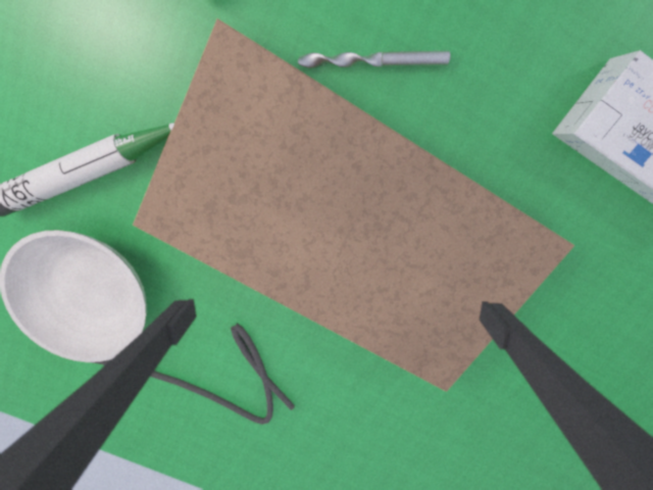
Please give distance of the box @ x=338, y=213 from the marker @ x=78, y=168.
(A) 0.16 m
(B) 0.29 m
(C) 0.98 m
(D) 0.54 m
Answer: A
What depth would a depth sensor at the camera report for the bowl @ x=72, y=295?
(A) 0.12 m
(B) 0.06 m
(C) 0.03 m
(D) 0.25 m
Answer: D
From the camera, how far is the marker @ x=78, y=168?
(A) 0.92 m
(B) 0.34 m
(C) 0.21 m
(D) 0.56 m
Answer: C
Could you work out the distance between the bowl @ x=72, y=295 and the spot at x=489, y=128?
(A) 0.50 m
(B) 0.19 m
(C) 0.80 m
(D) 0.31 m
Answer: D
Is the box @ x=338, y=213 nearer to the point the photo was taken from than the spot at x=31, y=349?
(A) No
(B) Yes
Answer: B
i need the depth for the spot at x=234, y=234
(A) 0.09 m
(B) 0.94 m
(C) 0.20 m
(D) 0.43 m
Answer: C
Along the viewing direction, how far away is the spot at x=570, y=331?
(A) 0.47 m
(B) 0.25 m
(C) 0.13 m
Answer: B
